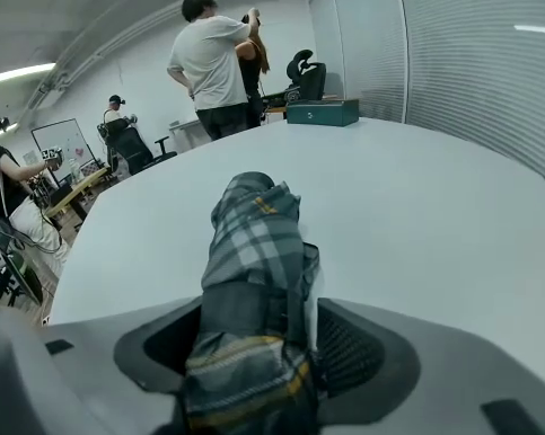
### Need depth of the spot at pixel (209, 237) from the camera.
About 18.0 centimetres

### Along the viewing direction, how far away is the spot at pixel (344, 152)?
About 31.2 centimetres

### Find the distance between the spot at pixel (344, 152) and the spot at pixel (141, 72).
About 373.1 centimetres

